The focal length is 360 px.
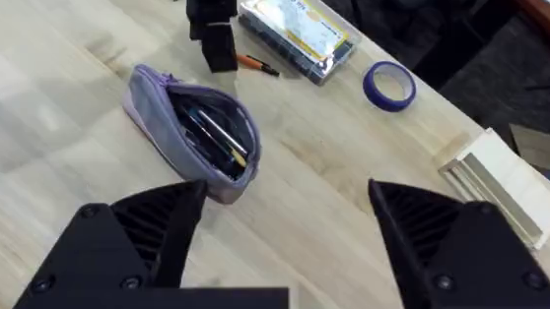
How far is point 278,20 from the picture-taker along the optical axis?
0.625m

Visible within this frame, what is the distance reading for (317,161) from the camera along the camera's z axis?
572mm

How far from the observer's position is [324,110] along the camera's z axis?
616 mm

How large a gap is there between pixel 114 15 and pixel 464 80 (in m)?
2.023

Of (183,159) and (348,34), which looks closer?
(183,159)

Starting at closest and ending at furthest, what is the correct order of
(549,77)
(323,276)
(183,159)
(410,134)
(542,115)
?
1. (183,159)
2. (323,276)
3. (410,134)
4. (542,115)
5. (549,77)

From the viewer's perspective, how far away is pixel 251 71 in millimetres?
612

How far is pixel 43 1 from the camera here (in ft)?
1.875

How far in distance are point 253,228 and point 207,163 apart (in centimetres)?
12.7

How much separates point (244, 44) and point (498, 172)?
47.7 centimetres

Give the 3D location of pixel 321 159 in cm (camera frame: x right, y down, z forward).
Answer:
(7.5, 0.9, 57.5)

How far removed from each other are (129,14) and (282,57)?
0.863 ft

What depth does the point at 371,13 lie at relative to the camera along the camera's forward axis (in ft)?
6.705

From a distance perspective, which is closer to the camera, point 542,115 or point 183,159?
point 183,159

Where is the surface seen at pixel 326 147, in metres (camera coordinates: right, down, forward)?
(0.085, -0.012, 0.587)

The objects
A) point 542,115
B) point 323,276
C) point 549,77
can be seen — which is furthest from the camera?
point 549,77

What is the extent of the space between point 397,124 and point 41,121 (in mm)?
556

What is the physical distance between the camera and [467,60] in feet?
4.843

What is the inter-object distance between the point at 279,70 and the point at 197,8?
204mm

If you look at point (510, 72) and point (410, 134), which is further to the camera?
point (510, 72)

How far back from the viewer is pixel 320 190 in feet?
1.812

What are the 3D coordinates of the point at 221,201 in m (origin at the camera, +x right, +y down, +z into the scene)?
(-0.075, 0.066, 0.508)

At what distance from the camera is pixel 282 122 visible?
58.5 centimetres
